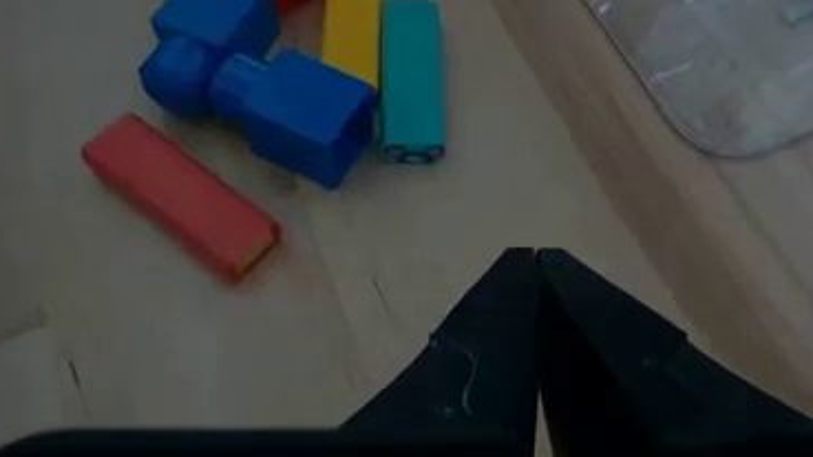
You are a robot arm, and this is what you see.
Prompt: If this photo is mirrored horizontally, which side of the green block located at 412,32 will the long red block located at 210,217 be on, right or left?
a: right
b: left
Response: a

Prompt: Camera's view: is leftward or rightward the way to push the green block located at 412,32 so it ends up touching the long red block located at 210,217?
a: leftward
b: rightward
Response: a

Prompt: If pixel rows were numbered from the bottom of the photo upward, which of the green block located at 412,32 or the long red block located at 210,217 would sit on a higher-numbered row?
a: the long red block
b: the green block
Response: b

